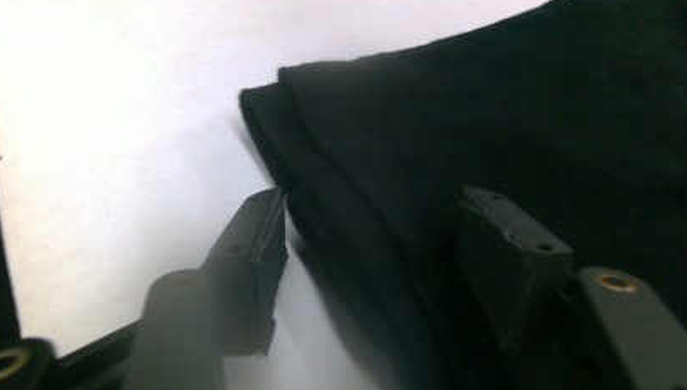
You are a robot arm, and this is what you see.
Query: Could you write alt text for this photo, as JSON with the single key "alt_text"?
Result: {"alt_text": "Two dark gripper fingers at the folded edge of a piece of black fabric lying on a white surface"}
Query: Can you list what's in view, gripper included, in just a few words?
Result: Dark folded fabric, two gripper fingers, white surface
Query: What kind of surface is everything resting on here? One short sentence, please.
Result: It's a plain, flat white surface.
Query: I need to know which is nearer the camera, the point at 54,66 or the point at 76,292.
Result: the point at 76,292
